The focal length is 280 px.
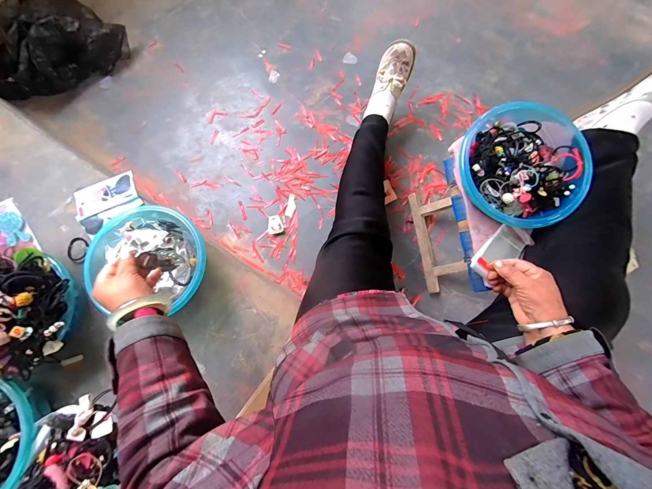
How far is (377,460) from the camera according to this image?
0.585 ft

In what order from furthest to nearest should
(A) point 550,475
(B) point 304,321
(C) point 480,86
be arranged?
(C) point 480,86, (B) point 304,321, (A) point 550,475

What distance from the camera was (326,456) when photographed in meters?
0.187

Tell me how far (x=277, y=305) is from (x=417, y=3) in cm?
117.8

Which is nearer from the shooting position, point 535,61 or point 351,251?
point 351,251

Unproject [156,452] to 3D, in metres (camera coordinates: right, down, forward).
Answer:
(-0.170, 0.209, 0.280)

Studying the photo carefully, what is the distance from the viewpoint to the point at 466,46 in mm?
962

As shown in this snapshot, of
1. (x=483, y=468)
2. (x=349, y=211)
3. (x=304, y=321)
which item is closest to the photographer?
(x=483, y=468)

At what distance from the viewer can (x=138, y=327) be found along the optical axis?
0.344m

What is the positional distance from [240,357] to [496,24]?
1.310m

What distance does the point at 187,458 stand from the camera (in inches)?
10.25

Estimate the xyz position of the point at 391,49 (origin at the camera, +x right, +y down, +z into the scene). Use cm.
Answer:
(17.2, -51.7, 73.9)

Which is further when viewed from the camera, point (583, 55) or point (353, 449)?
point (583, 55)

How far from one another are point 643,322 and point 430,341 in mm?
829

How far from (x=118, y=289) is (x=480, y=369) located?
0.436 m

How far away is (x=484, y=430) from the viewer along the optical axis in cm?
20.3

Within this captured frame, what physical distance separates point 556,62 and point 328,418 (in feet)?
4.358

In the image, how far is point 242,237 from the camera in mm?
818

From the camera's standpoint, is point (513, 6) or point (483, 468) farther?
point (513, 6)

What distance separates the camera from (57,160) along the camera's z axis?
0.667 metres

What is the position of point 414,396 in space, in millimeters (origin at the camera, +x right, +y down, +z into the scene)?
(71, 122, 224)

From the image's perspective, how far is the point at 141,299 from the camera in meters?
0.373

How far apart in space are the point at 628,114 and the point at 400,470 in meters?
0.734
